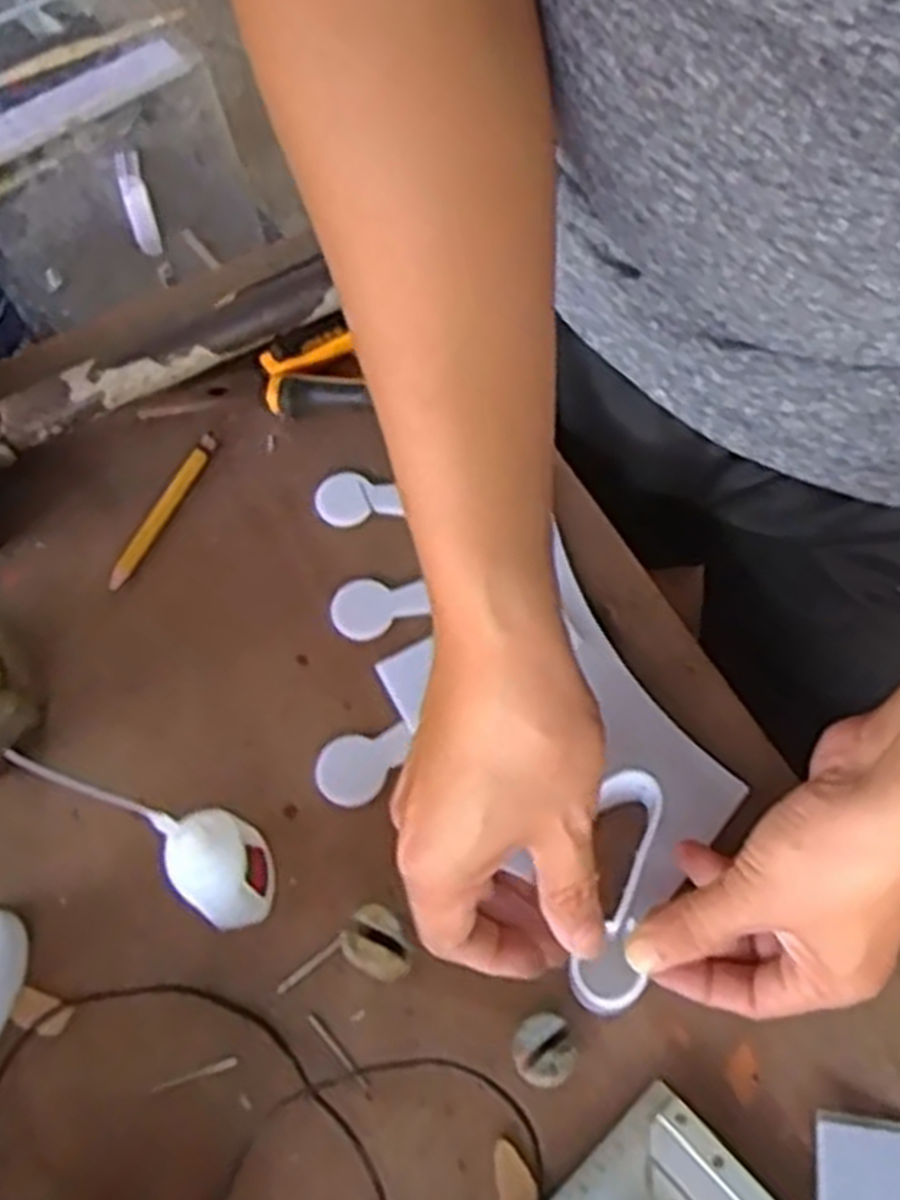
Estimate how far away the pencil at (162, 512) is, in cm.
55.5
